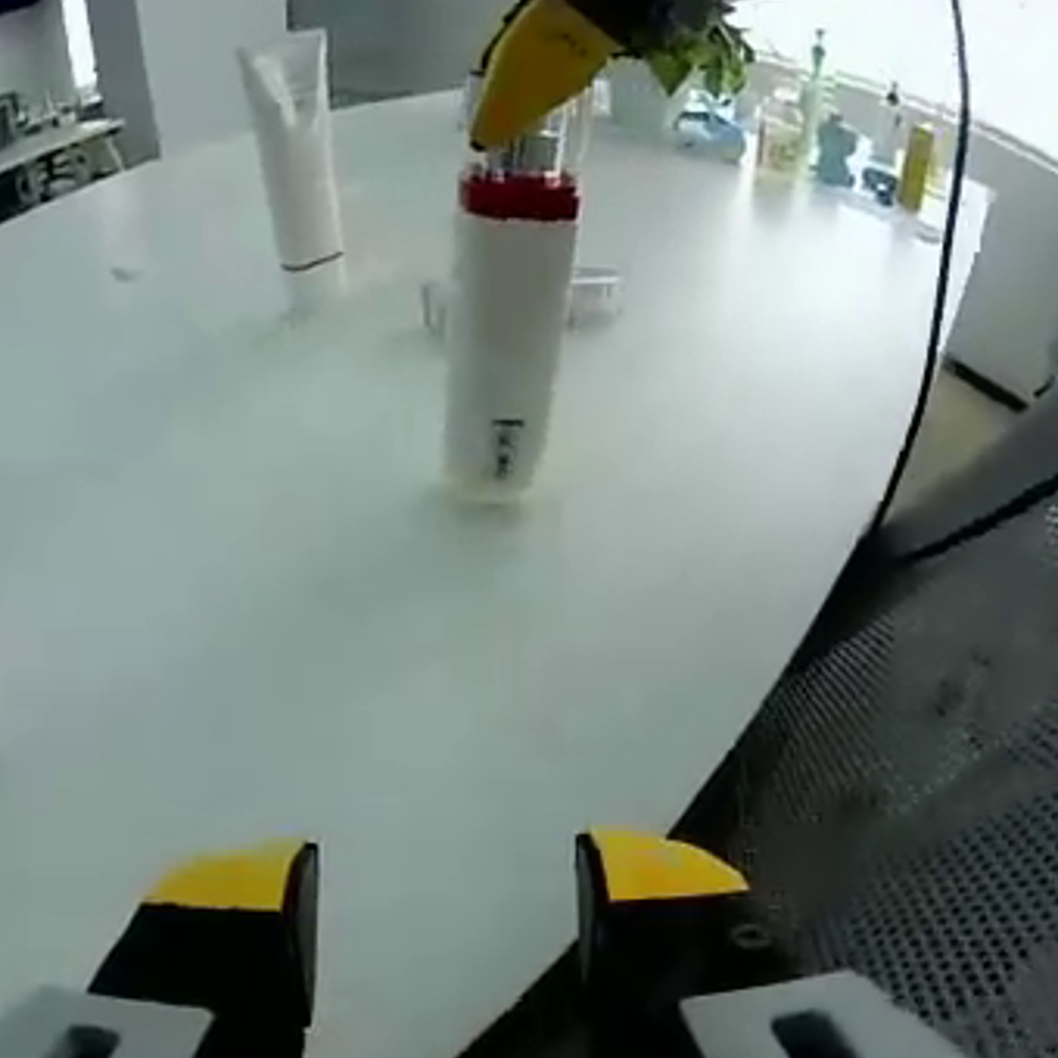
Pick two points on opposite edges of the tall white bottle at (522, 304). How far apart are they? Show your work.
True size ~ 3.9 cm
Edge pixels: (451, 297), (569, 309)
Apparent size = sqrt((569 - 451)**2 + (309 - 297)**2) = 119 px
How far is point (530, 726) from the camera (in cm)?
20.1
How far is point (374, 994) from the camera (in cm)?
14.4
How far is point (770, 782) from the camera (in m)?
0.190
